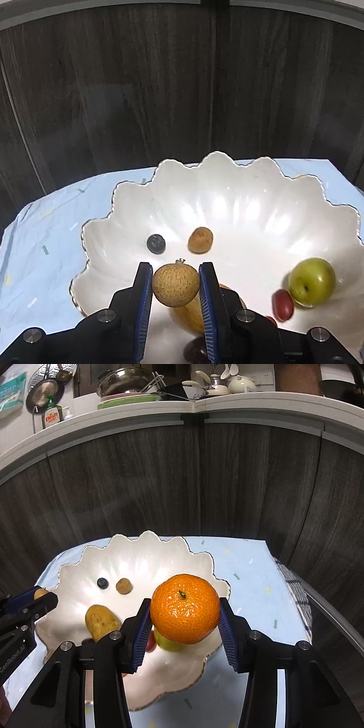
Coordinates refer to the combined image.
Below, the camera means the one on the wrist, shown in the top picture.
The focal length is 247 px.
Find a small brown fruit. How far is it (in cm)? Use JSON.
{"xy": [200, 240], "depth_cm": 25.4}
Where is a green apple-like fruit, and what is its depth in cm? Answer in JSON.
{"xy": [312, 280], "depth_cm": 18.8}
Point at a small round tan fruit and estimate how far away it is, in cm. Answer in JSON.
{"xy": [175, 284], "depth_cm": 10.4}
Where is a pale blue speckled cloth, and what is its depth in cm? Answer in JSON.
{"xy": [33, 255], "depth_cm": 26.3}
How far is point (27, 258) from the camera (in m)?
0.259
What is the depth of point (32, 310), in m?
0.213
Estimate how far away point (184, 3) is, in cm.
36.3
